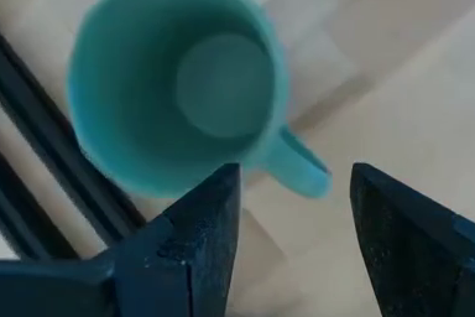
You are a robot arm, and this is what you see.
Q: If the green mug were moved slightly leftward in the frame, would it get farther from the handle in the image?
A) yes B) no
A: A
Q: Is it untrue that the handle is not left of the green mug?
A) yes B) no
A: B
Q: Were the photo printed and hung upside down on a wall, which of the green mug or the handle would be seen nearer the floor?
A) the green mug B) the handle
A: A
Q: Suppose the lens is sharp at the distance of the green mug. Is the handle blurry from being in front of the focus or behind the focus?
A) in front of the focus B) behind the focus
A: A
